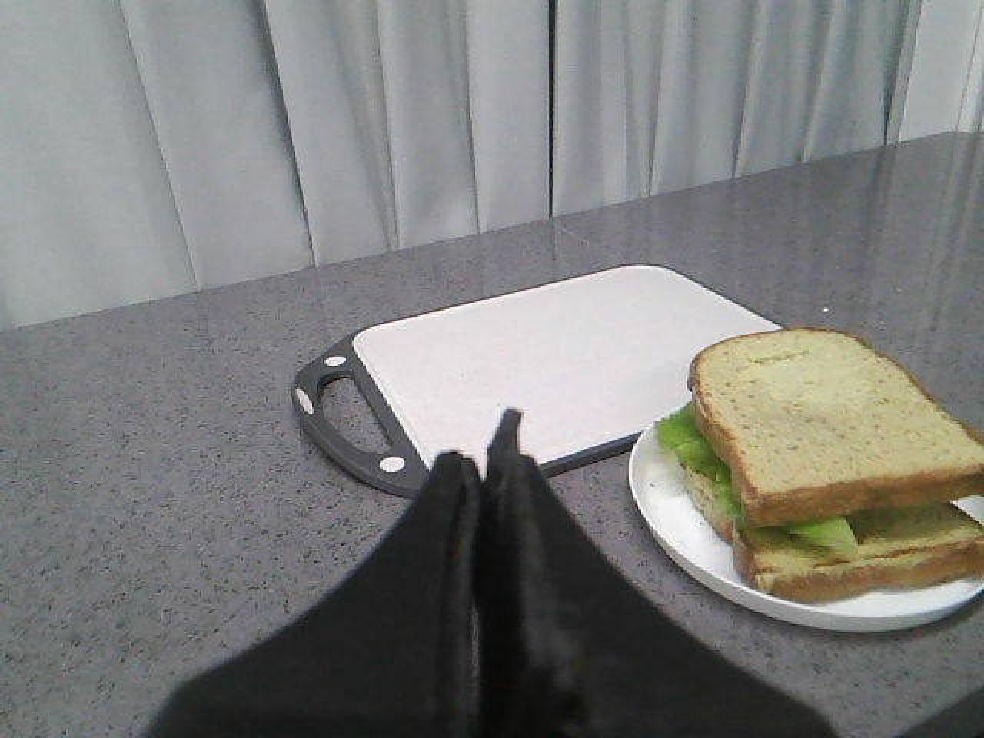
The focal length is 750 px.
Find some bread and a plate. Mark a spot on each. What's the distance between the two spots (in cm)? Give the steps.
Bread: pixel (824, 429), depth ≈ 36.1 cm
Plate: pixel (678, 526), depth ≈ 39.4 cm
Offset in the image plane ≈ 8.2 cm
Depth offset = 39.4 - 36.1 = 3.3 cm
Total distance = sqrt(offset in the image plane^2 + depth offset^2) = sqrt(8.2^2 + 3.3^2) = 8.8 cm
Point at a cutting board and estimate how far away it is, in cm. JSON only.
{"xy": [589, 352], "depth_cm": 56.4}
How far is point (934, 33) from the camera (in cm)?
101.4
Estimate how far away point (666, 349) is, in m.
0.56
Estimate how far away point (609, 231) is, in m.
0.82
